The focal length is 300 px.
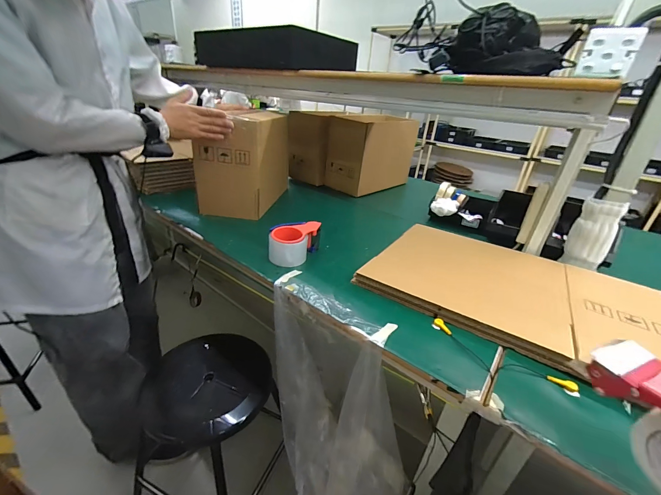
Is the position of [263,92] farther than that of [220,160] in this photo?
Yes

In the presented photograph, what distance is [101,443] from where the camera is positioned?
3.009ft

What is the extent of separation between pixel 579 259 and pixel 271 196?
0.954 m

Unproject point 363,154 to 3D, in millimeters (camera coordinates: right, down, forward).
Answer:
(135, -378, 1202)

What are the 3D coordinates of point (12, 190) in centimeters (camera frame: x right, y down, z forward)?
(-61.6, -11.0, 57.5)

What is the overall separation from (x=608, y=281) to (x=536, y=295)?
0.243m

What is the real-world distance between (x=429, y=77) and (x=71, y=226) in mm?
911

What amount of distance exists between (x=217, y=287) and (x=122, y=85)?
843 millimetres

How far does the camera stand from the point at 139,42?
2.689ft

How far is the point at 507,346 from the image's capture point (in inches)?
20.86

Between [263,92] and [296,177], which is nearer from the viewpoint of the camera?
[263,92]

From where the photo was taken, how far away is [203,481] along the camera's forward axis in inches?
41.80

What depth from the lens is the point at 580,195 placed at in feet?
2.532

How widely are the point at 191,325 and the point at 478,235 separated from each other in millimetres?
1222

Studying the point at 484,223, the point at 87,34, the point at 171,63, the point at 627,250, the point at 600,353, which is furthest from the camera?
the point at 171,63

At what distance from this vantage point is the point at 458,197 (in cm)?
111.5

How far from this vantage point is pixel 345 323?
55.4 centimetres

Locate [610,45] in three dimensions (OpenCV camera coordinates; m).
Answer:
(0.562, -0.406, 0.597)

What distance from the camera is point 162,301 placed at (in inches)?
44.79

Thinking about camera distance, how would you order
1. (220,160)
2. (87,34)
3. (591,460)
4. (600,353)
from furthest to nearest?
(220,160) > (87,34) > (591,460) > (600,353)

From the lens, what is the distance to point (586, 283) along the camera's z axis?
27.50 inches

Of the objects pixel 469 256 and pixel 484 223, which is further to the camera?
pixel 484 223

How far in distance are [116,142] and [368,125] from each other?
83.3 centimetres
